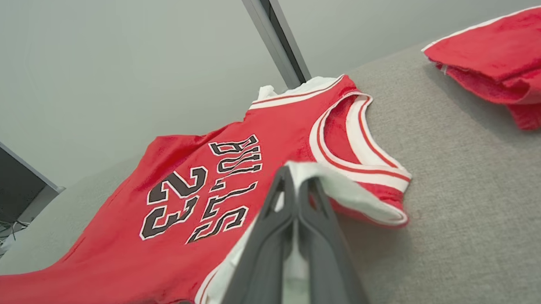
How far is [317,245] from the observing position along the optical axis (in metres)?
0.071

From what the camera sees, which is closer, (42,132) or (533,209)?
(533,209)

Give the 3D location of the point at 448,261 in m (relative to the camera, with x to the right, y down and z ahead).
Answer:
(0.108, 0.066, 0.161)

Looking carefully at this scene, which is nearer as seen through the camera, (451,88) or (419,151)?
(419,151)

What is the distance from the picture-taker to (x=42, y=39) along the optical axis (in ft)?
2.494

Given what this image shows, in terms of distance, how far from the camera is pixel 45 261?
1.393 ft

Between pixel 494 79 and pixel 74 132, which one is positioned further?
pixel 74 132

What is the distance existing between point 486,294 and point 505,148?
11.1cm

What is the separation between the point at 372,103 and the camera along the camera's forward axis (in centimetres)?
31.5

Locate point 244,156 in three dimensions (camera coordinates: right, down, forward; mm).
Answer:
(-29, 5, 338)

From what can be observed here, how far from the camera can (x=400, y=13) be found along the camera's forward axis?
62.6cm

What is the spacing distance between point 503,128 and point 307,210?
216mm

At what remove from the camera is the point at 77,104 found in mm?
878

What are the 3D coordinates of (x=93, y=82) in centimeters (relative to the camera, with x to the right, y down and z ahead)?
(-48.2, -18.9, 82.8)

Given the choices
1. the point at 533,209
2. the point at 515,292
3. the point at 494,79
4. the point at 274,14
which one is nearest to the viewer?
the point at 515,292

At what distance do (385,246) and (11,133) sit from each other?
1205 millimetres

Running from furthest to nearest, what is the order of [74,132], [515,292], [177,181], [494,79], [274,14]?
[74,132] > [274,14] > [177,181] > [494,79] > [515,292]

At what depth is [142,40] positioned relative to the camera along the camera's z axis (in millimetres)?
740

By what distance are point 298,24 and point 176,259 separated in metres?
0.597

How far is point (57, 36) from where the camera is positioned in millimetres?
752

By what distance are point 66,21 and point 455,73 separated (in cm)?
85.3

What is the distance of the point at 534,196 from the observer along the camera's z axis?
0.160 m

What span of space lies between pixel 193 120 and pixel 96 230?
534mm
